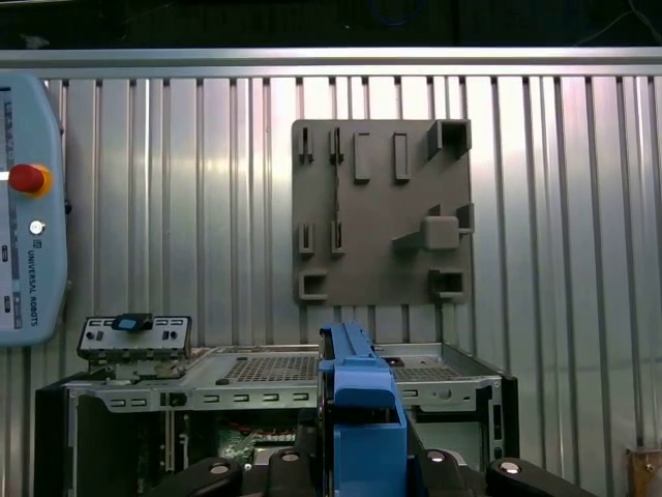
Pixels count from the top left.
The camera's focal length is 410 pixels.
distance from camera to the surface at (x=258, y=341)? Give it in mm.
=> 472 millimeters
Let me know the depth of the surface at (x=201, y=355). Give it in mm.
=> 420 millimeters
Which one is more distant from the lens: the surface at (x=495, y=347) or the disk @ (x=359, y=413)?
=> the surface at (x=495, y=347)
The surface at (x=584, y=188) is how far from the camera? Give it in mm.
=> 496 millimeters
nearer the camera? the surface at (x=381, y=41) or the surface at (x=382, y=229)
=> the surface at (x=382, y=229)
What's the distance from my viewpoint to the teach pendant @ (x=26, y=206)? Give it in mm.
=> 429 millimeters
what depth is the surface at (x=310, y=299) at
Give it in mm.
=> 476 millimeters
